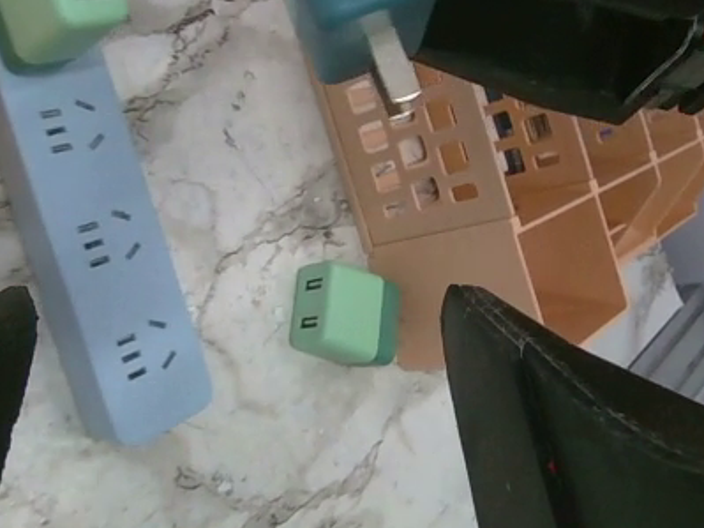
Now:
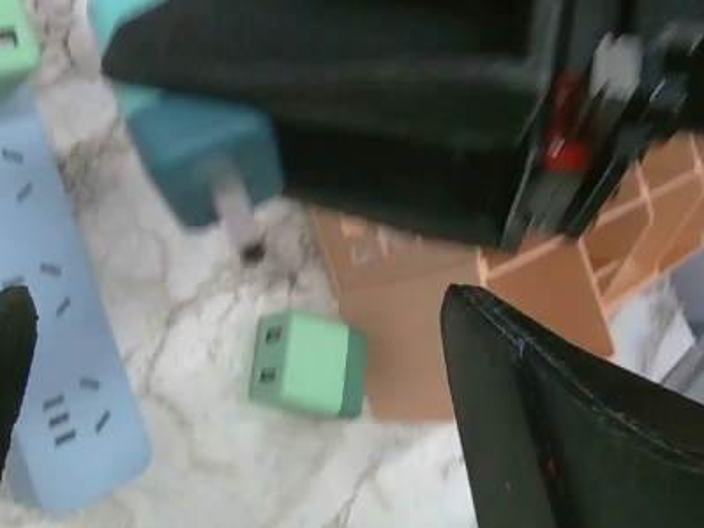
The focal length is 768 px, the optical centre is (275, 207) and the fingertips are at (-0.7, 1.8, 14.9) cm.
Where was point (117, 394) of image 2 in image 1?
[181, 333]
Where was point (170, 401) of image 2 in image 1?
[219, 344]
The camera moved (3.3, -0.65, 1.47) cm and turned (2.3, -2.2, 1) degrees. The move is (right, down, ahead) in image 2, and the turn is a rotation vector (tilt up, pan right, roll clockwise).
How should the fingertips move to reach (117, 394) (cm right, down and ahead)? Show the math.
In image 1: (181, 333)
Lens distortion: small
With the camera's turn undone = (181, 333) rotated by (-2.3, 2.2, -1) degrees = (213, 366)
Parallax in x = 213 − 117 = 96 px
Pixels from centre = 213 − 275 = -62 px
Depth = (focal length × move right − pixels from centre × move ahead) / parallax = (768 × 3.3 − (-62) × 1.47) / 96 = (2534.4 − (-91.14)) / 96 = 2625.54 / 96 = 27.3 cm
Right of the camera = (x − centre x) × depth / focal length = (117 − 275) × 27.3 / 768 = -5.6 cm
Down from the camera = (y − centre y) × depth / focal length = (394 − 207) × 27.3 / 768 = 6.6 cm
From the fingertips = (right, down, depth) − fingertips = (-5.6, 6.6, 27.3) − (-0.7, 1.8, 14.9) = (-4.9, 4.8, 12.4) cm
Between the fingers? no
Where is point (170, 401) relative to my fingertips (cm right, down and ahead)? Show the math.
In image 1: (219, 344)
Lens distortion: small
With the camera's turn undone = (219, 344) rotated by (-2.3, 2.2, -1) degrees = (251, 376)
Parallax in x = 251 − 170 = 81 px
Pixels from centre = 251 − 275 = -24 px
Depth = (focal length × move right − pixels from centre × move ahead) / parallax = (768 × 3.3 − (-24) × 1.47) / 81 = (2534.4 − (-35.28)) / 81 = 2569.68 / 81 = 31.7 cm
Right of the camera = (x − centre x) × depth / focal length = (170 − 275) × 31.7 / 768 = -4.3 cm
Down from the camera = (y − centre y) × depth / focal length = (401 − 207) × 31.7 / 768 = 8.0 cm
From the fingertips = (right, down, depth) − fingertips = (-4.3, 8.0, 31.7) − (-0.7, 1.8, 14.9) = (-3.6, 6.2, 16.8) cm
Between the fingers? no
